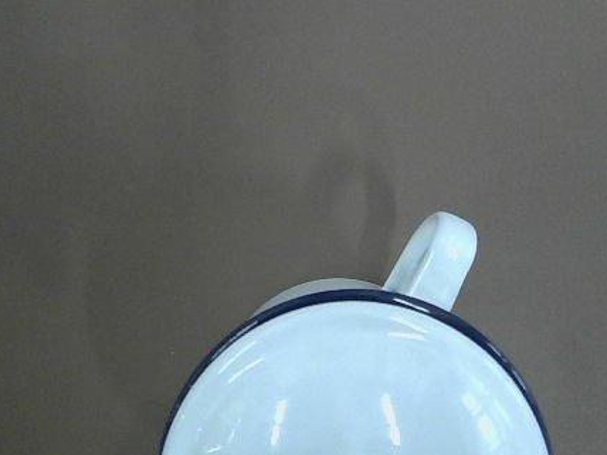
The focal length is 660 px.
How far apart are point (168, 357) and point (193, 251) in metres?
0.047

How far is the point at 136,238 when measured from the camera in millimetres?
280

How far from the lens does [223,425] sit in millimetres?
178

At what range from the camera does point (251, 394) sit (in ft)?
0.582

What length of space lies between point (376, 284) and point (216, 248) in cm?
7.0

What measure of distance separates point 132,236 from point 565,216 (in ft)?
0.600

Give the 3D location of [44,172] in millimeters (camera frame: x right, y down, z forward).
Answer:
(-111, -24, 280)

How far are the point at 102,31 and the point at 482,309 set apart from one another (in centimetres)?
20.0

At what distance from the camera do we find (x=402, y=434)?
0.577 feet

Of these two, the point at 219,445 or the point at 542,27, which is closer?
the point at 219,445

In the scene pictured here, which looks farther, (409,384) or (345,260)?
(345,260)

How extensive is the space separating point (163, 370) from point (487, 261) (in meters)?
0.144

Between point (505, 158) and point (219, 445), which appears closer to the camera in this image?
point (219, 445)

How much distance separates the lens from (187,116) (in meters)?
0.279

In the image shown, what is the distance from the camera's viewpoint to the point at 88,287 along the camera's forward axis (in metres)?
0.281

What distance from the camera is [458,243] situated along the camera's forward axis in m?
0.214

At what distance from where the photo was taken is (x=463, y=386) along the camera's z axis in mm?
177

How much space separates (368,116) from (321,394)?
0.139 metres

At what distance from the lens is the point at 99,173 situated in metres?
0.280

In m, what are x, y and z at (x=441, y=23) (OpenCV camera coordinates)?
(0.058, -0.086, 0.278)

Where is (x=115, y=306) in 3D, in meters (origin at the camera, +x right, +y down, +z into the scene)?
(-0.080, 0.034, 0.281)
